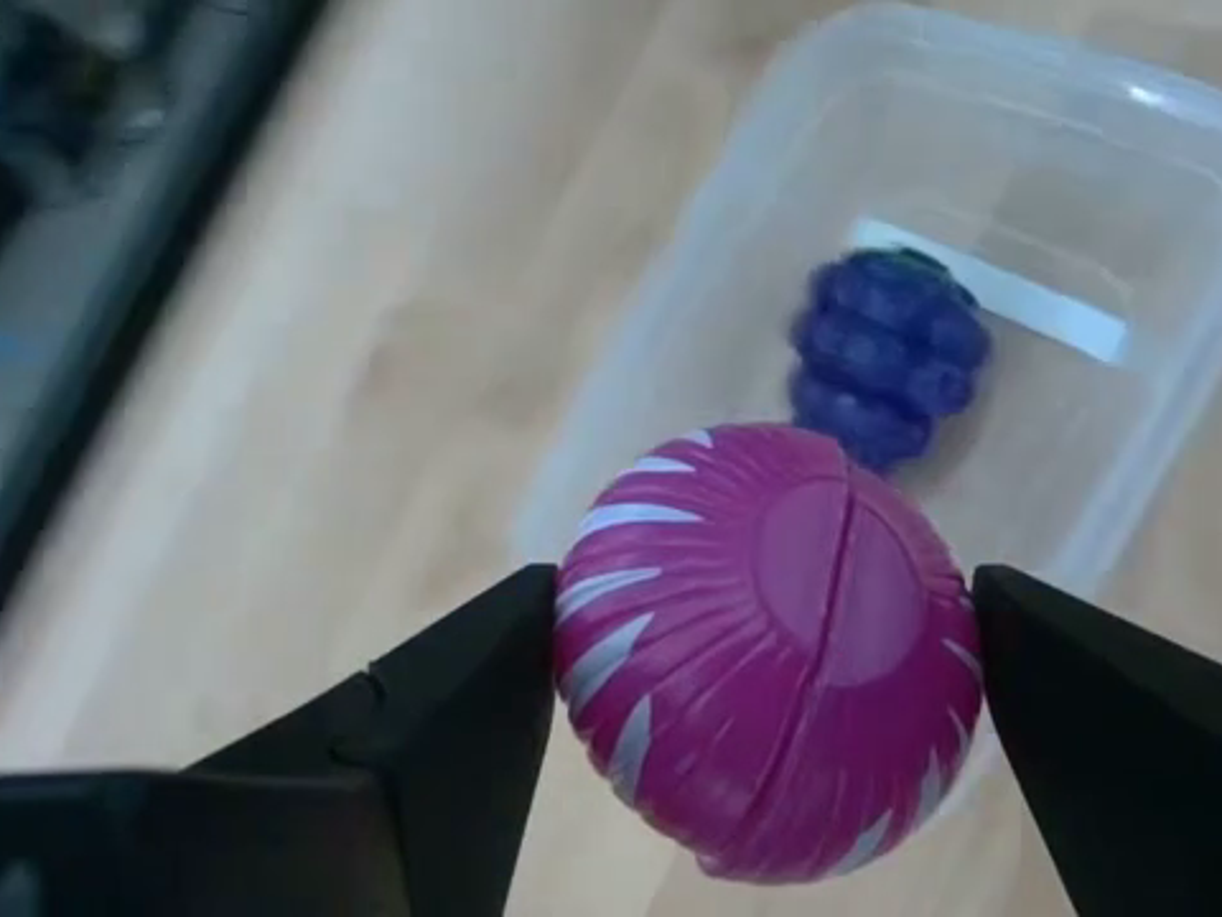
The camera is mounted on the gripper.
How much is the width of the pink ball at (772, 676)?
Probably around 53 mm.
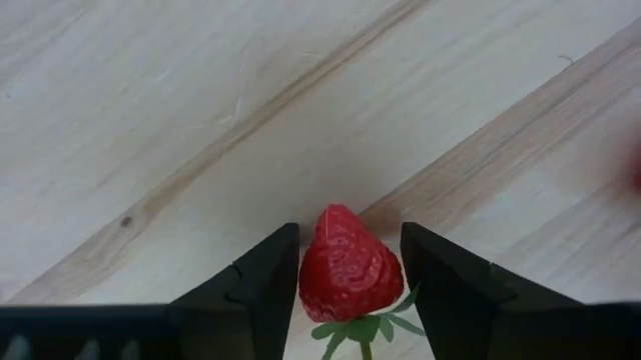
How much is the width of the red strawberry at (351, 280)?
Probably around 30 mm.
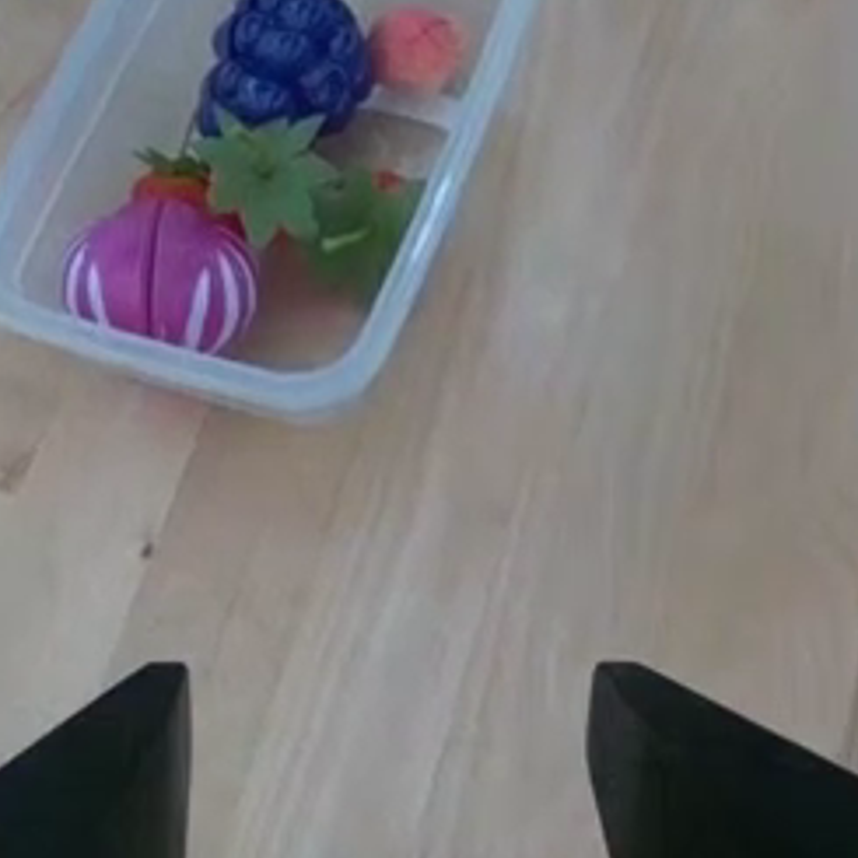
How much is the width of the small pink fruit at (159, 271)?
Probably around 51 mm.
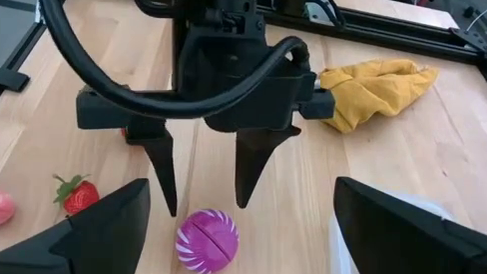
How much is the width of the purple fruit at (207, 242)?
Probably around 54 mm.
